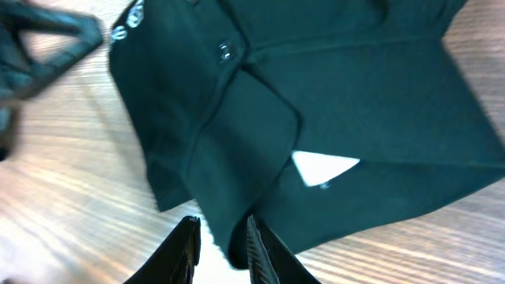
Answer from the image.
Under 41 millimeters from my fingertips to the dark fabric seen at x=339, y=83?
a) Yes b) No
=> b
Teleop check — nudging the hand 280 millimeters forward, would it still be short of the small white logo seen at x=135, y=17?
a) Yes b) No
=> b
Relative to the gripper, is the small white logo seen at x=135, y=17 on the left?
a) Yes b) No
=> a
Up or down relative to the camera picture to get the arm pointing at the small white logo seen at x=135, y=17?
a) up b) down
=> a
